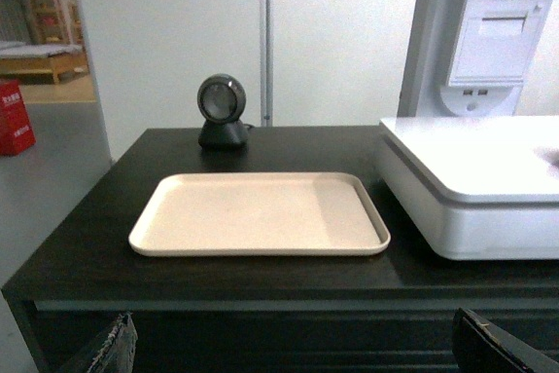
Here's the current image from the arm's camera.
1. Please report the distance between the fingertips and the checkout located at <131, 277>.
348 millimetres
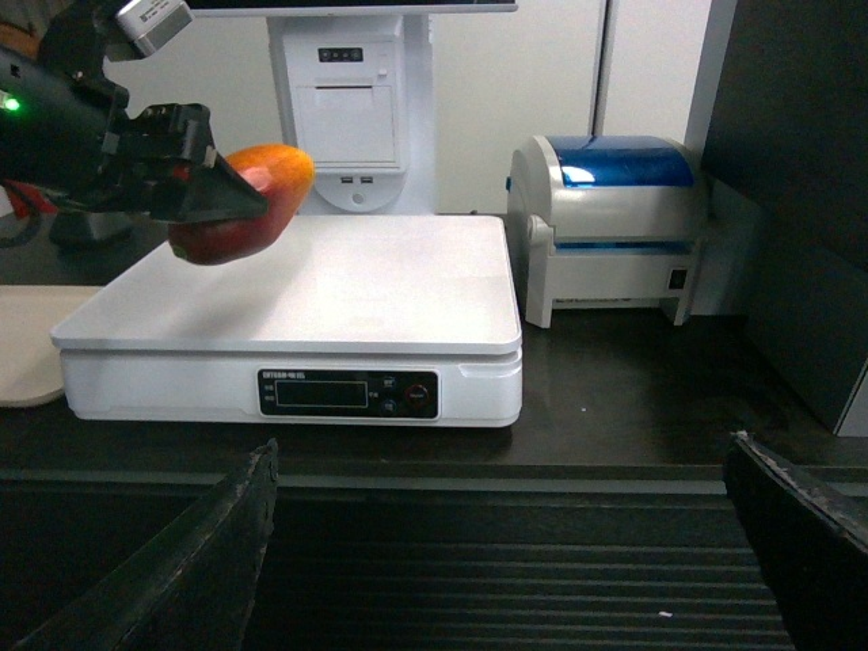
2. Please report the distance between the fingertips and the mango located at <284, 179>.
304 millimetres
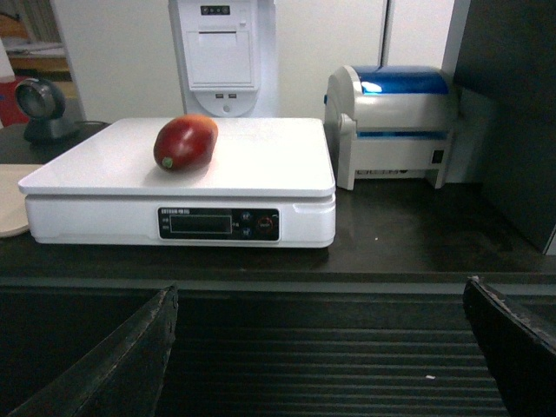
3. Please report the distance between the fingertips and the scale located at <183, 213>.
302 millimetres
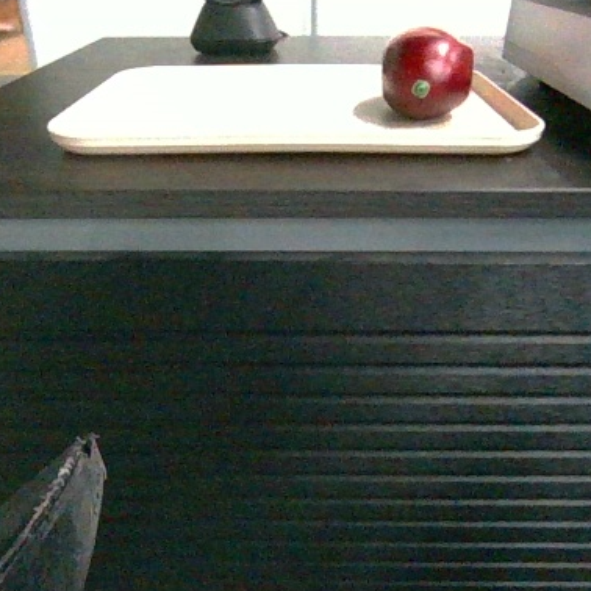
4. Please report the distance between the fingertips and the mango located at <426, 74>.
358 millimetres
